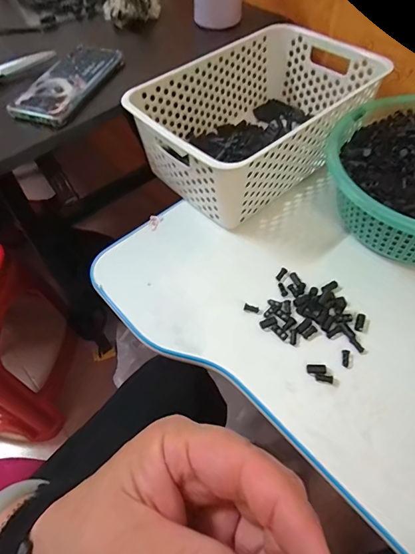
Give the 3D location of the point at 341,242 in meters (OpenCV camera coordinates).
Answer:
(0.165, -0.043, 0.461)

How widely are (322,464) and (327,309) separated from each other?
149mm

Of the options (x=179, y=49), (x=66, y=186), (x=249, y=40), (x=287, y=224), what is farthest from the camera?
(x=66, y=186)

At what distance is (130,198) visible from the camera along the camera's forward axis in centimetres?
77.1

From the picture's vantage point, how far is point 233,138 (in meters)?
0.532

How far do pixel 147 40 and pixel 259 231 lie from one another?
1.299 ft

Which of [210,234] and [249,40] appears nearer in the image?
[210,234]

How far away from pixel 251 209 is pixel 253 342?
0.564ft

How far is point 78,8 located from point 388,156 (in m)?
0.562

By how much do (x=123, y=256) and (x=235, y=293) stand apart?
147 millimetres

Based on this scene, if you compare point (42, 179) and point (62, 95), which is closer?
point (62, 95)

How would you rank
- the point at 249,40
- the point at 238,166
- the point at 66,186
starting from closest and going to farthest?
1. the point at 238,166
2. the point at 249,40
3. the point at 66,186

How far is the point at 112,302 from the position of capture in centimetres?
42.3

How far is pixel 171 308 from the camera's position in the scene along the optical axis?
41.4 centimetres

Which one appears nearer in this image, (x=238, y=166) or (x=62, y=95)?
(x=238, y=166)

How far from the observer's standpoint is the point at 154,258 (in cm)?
45.7

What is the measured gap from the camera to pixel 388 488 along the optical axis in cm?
31.6

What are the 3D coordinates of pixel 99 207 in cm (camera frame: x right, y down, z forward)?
(-21.8, -14.0, 75.4)

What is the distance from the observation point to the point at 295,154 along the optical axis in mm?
452

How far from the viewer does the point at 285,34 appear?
0.576m

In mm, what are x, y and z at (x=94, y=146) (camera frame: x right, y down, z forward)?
(-234, -271, 777)

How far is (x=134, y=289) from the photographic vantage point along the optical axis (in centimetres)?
43.0
